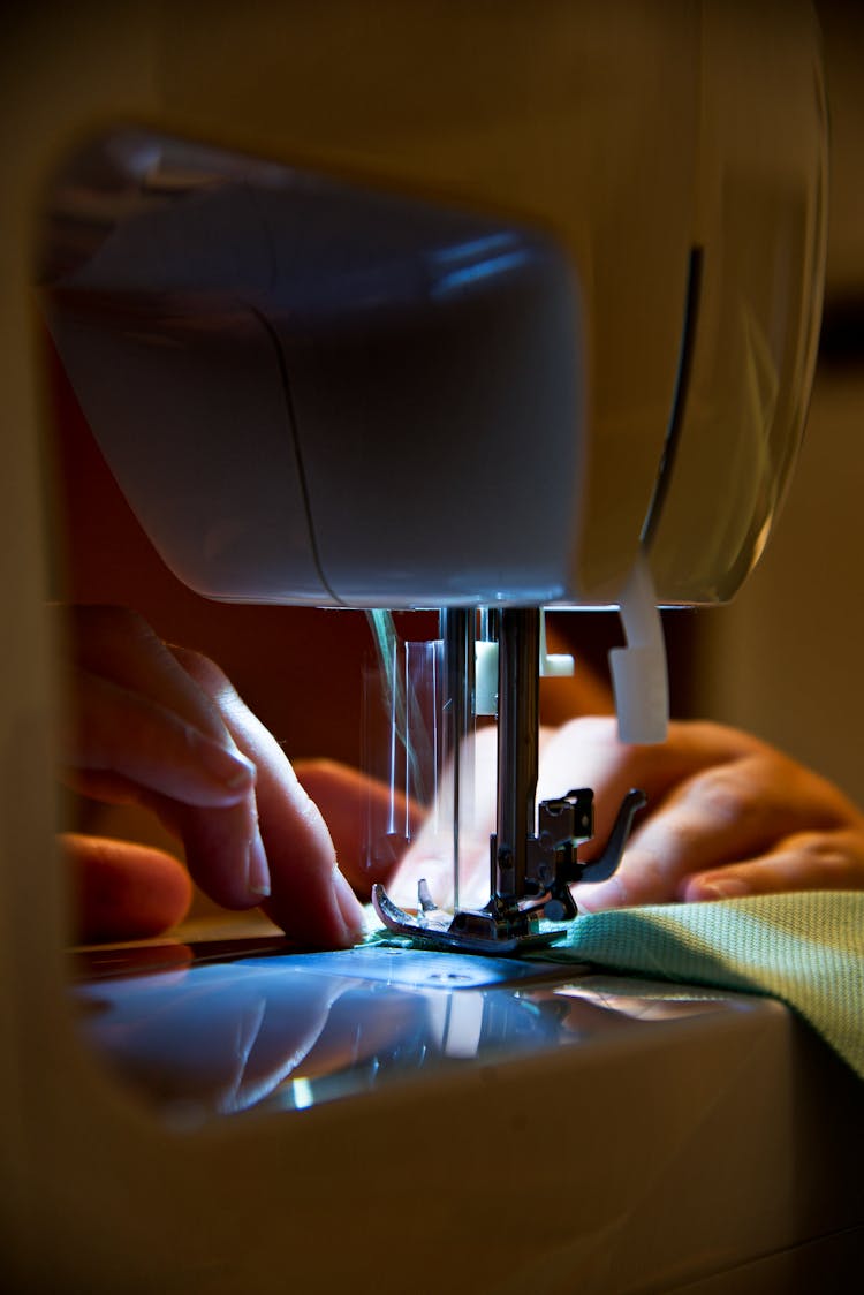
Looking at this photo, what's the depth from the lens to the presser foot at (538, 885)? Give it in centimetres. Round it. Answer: 38 cm
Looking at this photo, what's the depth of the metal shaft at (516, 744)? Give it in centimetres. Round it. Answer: 38 cm
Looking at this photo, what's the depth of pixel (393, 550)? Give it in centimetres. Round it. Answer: 35 cm
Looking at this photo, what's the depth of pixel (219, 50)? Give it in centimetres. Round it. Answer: 28 cm
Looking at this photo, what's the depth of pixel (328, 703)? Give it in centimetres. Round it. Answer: 45 cm
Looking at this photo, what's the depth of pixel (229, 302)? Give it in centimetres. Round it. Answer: 33 cm
